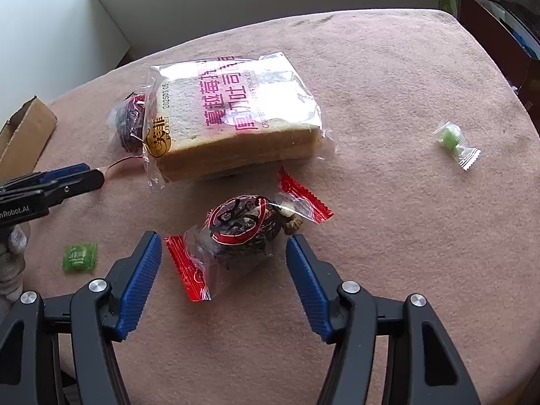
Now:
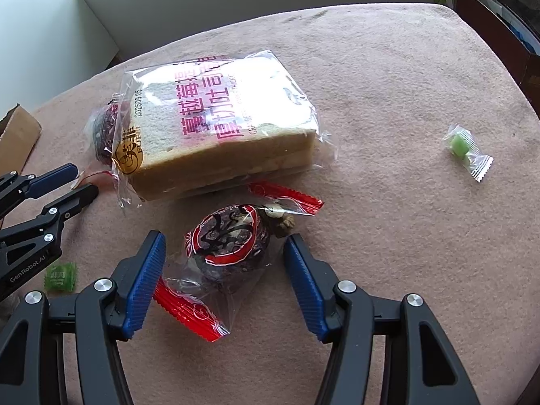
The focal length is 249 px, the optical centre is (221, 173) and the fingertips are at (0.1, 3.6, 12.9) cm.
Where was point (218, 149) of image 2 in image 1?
[235, 139]
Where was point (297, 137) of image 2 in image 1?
[302, 132]
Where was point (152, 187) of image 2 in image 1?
[177, 170]
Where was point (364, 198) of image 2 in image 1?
[362, 182]
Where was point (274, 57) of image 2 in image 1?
[285, 59]
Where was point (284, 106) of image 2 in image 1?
[293, 103]
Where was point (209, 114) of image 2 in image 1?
[228, 108]
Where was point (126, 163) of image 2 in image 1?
[155, 147]
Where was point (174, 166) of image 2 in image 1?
[197, 152]
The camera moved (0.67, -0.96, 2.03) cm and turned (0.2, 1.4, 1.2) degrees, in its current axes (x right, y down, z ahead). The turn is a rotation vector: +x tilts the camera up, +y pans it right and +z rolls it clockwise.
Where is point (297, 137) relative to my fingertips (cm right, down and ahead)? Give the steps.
In image 1: (302, 132)
Lens distortion: too large to triangulate
Depth ≈ 12.1 cm
Right of the camera = (x − centre x) × depth ÷ focal length = (297 − 221) × 12.1 ÷ 249 = 3.7 cm
Down from the camera = (y − centre y) × depth ÷ focal length = (137 − 173) × 12.1 ÷ 249 = -1.7 cm
Offset = (right, down, depth) − fingertips = (3.7, -1.7, 12.1) − (0.1, 3.6, 12.9) = (3.6, -5.3, -0.8) cm
Would the fingertips close on that exact spot? no
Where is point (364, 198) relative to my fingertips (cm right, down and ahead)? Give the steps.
In image 1: (362, 182)
Lens distortion: too large to triangulate
Depth ≈ 11.8 cm
Right of the camera ≈ 7.7 cm
Down from the camera ≈ 1.4 cm
Offset = (right, down, depth) − fingertips = (7.7, 1.4, 11.8) − (0.1, 3.6, 12.9) = (7.6, -2.2, -1.1) cm
Would the fingertips close on that exact spot? no
